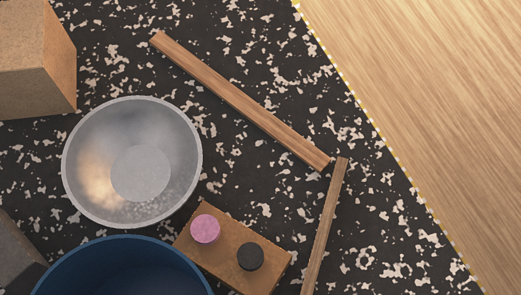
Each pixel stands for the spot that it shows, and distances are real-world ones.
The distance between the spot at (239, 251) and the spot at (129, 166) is 12.0 cm.
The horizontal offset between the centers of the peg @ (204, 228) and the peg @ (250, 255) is 3.8 cm.
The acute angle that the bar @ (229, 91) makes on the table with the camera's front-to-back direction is 48°.
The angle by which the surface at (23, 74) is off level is 90°.
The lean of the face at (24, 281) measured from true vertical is 0°.
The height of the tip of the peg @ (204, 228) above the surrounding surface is 0.9 cm.
